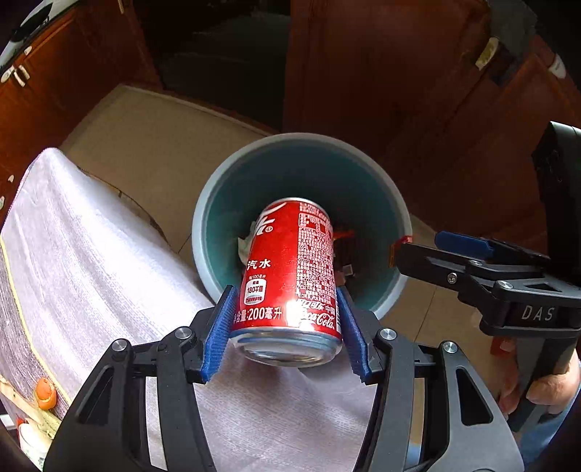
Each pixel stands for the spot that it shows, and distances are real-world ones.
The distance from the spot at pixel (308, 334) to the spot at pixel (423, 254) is 3 inches.
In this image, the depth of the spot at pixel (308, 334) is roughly 3 inches.
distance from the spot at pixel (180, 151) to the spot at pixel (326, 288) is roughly 32 inches
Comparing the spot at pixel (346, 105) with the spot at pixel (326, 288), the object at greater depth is the spot at pixel (346, 105).
